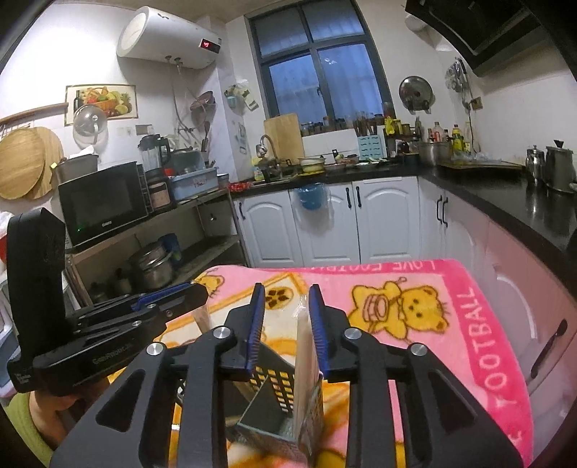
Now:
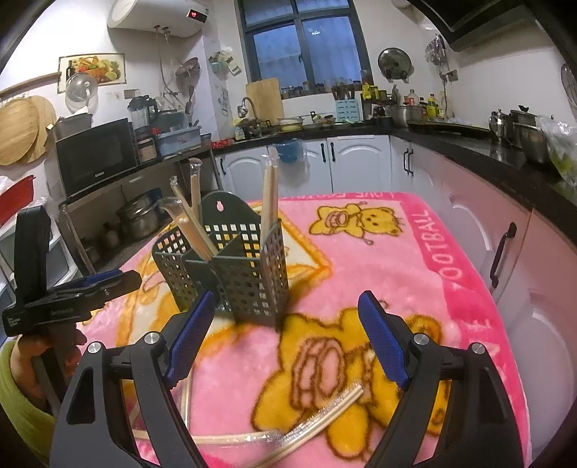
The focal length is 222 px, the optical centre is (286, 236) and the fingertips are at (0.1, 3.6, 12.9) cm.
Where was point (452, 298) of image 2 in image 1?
[495, 418]
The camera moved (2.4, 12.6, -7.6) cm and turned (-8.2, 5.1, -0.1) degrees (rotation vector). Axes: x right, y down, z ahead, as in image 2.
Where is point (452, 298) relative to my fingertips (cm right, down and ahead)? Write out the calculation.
Match in image 1: (495, 418)
Lens distortion: too large to triangulate
Depth ≈ 22.8 cm
Right of the camera ≈ 22.4 cm
Down from the camera ≈ 8.4 cm
Offset = (right, down, depth) − fingertips = (22.4, 8.4, 22.8) − (0.1, 3.6, 12.9) = (22.3, 4.8, 9.9) cm
Between the fingers? no
